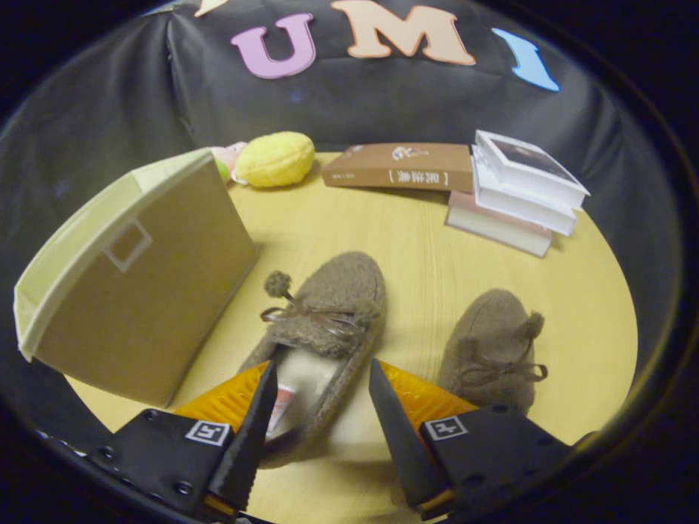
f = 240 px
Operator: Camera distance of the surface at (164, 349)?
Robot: 17.4 centimeters
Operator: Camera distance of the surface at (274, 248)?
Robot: 33.5 centimeters
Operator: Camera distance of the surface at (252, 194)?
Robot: 46.2 centimeters
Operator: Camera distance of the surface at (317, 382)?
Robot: 19.5 centimeters
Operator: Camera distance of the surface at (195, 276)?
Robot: 21.3 centimeters
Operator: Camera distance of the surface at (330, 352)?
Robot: 16.4 centimeters
